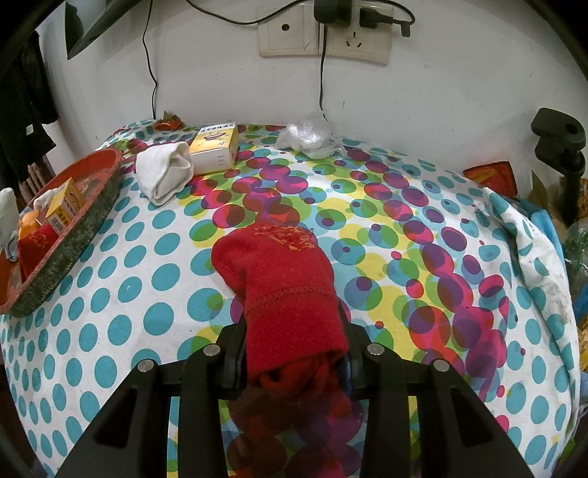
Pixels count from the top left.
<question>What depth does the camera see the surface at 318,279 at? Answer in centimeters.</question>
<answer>9.5</answer>
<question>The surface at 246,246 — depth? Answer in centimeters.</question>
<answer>11.6</answer>
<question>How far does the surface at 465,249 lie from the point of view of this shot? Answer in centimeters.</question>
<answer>15.6</answer>
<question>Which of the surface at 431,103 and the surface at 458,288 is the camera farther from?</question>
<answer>surface at 431,103</answer>
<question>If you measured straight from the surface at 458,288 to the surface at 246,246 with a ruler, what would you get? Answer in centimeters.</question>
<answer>15.1</answer>
